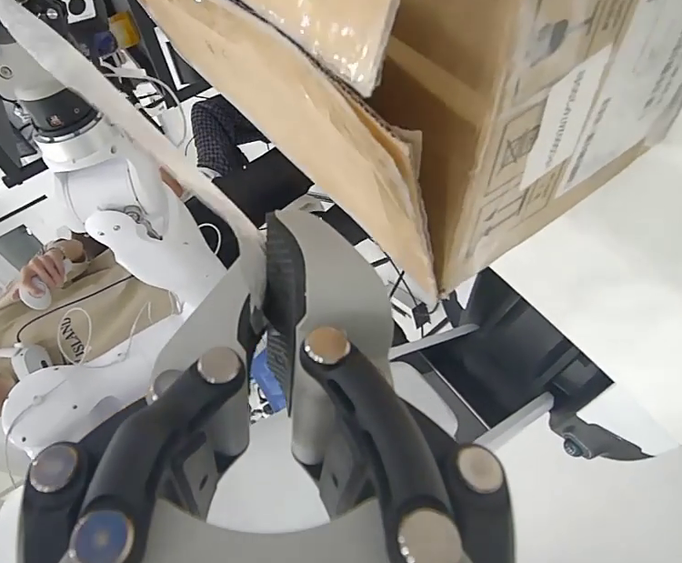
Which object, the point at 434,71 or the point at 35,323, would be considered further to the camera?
the point at 35,323

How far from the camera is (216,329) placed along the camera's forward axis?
94 millimetres

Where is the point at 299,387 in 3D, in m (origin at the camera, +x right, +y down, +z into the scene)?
(-0.008, 0.021, 0.088)

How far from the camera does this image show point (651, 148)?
259mm

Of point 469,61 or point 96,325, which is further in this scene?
point 96,325

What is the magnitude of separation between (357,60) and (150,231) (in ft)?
1.360

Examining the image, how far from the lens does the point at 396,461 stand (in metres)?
0.071

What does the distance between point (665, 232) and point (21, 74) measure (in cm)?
48.1

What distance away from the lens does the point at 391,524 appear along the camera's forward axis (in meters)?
0.064

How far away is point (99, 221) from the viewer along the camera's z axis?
16.41 inches

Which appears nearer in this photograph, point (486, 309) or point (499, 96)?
point (499, 96)

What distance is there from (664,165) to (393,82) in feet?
0.672

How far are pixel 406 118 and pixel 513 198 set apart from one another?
56 mm

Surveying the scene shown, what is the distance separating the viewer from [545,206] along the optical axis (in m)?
0.206

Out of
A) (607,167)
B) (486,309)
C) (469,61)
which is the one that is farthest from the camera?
(486,309)

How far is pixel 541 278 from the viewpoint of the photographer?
1.340 ft

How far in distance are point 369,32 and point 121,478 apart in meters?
0.095

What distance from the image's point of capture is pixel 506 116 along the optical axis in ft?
0.422

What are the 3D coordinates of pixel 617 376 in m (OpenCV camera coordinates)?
(0.233, 0.080, 0.404)

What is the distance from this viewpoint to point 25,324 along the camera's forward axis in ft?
3.395

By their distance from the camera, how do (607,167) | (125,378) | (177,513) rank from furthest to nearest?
(125,378) > (607,167) > (177,513)

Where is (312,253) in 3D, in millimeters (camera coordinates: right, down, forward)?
(-7, -6, 101)

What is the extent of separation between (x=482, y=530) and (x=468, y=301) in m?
1.043
